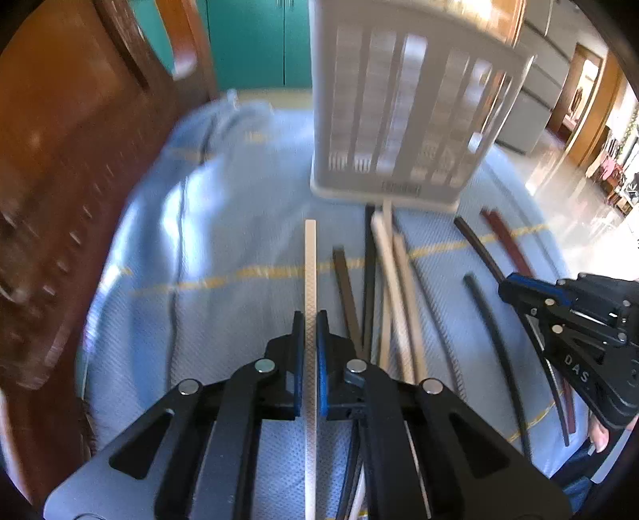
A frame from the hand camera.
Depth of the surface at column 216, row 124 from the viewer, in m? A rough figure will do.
Approximately 0.25 m.
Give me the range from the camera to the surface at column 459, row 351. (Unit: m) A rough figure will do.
Approximately 0.14 m.
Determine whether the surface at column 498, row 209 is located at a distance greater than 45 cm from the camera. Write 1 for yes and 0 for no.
0
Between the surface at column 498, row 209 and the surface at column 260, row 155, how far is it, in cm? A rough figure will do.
Approximately 27 cm.
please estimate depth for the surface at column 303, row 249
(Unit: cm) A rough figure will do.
Approximately 18 cm.
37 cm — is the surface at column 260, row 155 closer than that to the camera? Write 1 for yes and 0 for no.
1
